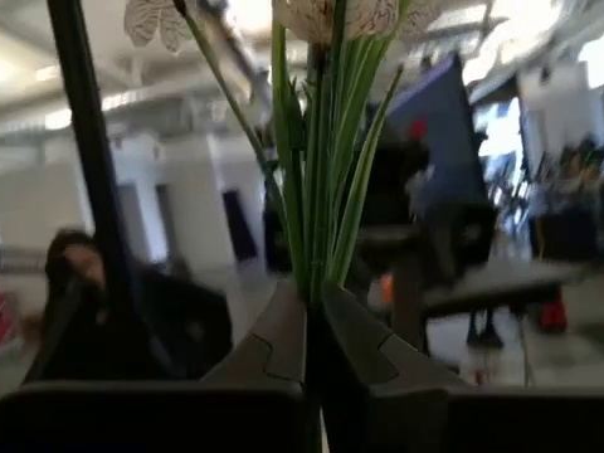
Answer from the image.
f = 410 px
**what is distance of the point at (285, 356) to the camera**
The camera is 0.07m from the point at (285, 356).

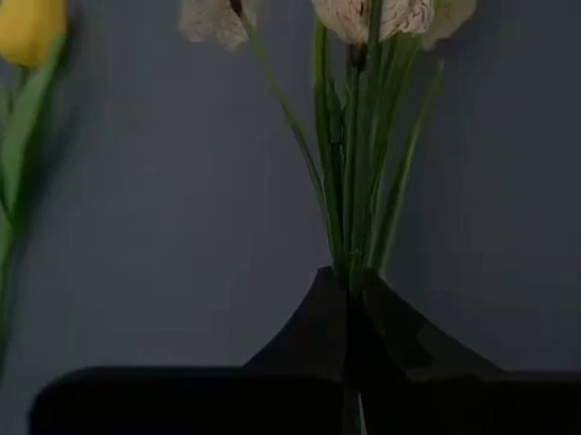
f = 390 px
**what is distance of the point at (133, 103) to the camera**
The camera is 0.20m from the point at (133, 103).

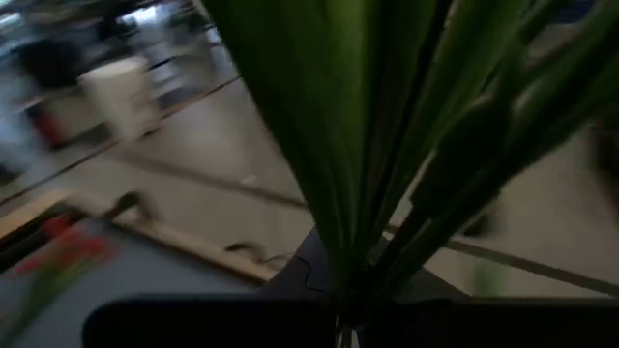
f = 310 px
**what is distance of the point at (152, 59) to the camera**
The camera is 4.72m from the point at (152, 59).

